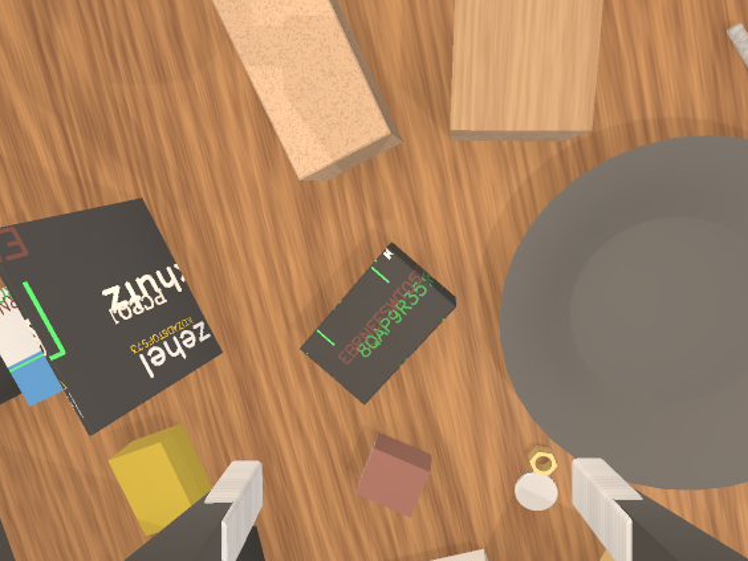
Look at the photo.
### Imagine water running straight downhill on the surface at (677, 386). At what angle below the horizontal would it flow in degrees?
0 degrees

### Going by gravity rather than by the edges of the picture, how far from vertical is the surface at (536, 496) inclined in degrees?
90 degrees

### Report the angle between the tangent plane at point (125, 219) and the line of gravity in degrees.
19 degrees

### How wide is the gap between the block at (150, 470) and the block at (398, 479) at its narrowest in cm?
9.5 cm

